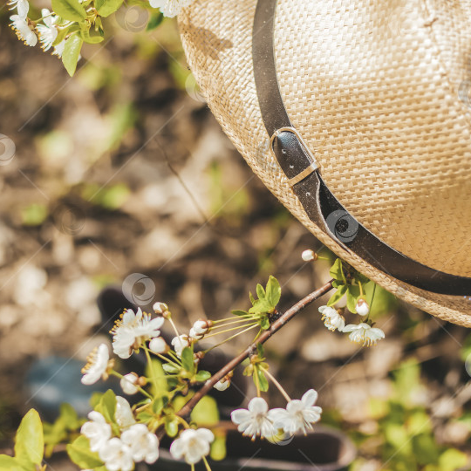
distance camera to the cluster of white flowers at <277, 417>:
0.342 meters
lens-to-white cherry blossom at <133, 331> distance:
0.329 meters
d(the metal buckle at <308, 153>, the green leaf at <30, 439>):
0.214 meters
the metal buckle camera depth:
0.340 meters
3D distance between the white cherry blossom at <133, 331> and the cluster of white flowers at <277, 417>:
0.091 meters
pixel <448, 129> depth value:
0.303 meters
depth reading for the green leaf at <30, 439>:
0.344 meters
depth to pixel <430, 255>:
0.335 meters
